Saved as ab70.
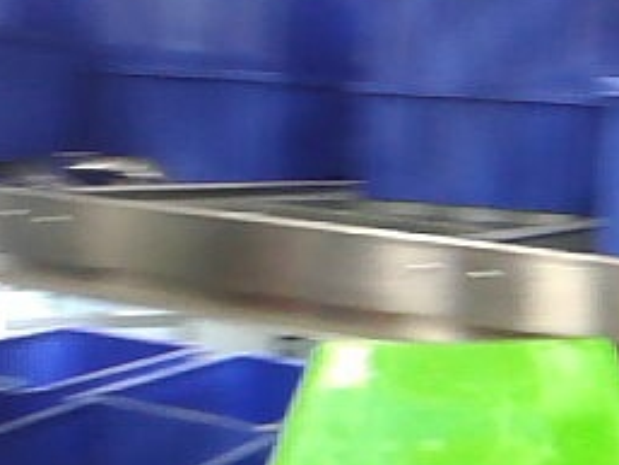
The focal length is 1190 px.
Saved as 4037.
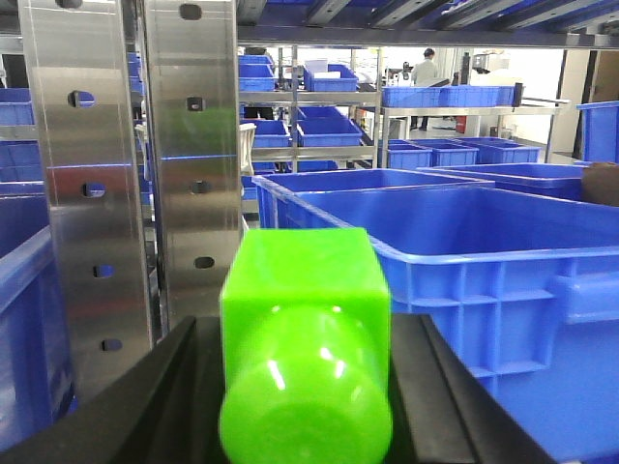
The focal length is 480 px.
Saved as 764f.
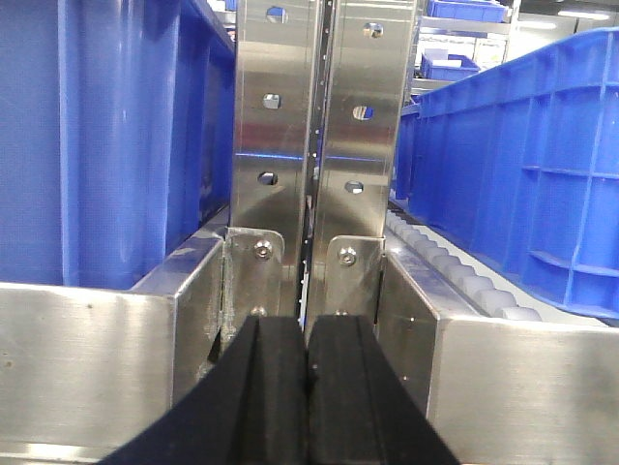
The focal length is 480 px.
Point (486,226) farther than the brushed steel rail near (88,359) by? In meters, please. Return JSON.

{"value_m": 0.188}

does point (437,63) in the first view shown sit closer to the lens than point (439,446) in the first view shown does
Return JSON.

{"value": false}

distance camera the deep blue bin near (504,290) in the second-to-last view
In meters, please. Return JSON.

{"value_m": 0.291}

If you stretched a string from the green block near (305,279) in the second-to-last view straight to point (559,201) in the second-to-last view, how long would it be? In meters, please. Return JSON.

{"value_m": 0.569}

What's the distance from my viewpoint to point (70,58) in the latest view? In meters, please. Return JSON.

{"value_m": 0.222}

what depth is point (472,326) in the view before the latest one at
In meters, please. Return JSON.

{"value_m": 0.292}

